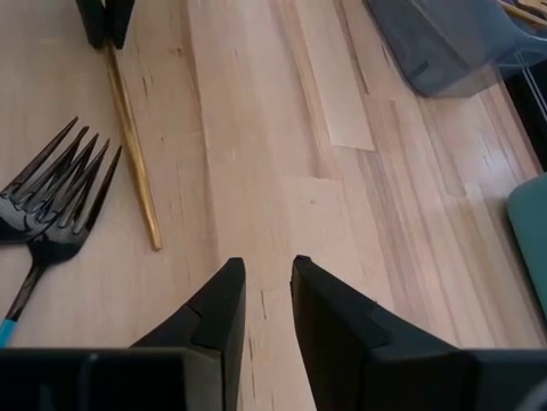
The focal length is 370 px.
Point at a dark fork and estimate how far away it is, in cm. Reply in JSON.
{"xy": [55, 246], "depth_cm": 14.7}
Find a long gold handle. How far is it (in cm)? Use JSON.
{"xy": [121, 101], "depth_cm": 18.5}
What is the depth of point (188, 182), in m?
0.188
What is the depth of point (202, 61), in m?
0.221
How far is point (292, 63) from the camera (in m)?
0.260
